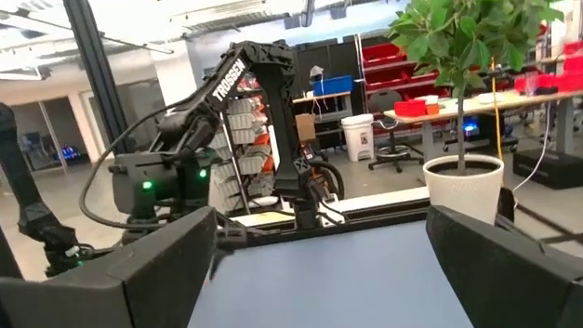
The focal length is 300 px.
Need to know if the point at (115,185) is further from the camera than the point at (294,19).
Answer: No
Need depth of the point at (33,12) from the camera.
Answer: 11.2 feet
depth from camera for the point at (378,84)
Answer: 11.4 feet
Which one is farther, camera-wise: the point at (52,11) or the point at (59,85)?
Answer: The point at (59,85)
